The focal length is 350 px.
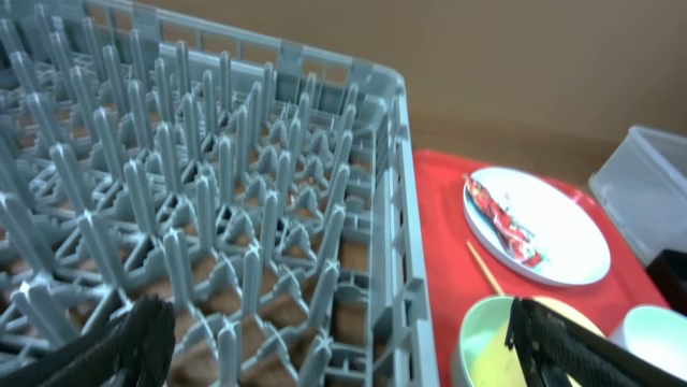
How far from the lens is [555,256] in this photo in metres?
0.414

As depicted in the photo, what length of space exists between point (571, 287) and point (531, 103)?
0.384 metres

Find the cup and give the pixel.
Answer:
(495, 339)

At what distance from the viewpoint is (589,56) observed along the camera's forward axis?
58.3 cm

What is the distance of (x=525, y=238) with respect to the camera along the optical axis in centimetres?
40.8

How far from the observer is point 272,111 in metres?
0.478

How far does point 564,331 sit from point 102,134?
0.346 m

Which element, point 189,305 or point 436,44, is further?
point 436,44

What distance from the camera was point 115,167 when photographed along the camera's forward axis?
31.9cm

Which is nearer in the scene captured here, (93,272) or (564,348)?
(564,348)

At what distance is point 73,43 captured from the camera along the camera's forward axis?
0.464 meters

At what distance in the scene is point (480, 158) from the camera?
545 millimetres

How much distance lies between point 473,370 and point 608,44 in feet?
1.932

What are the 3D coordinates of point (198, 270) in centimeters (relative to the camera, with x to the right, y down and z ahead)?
(-12.8, 6.6, 30.4)

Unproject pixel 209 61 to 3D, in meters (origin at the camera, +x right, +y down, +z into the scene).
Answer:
(-0.178, -0.176, 0.459)

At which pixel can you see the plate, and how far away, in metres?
(536, 220), 0.455 metres

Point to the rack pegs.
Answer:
(268, 195)

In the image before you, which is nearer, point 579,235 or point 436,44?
point 579,235

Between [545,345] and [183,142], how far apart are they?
395mm

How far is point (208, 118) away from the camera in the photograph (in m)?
0.417
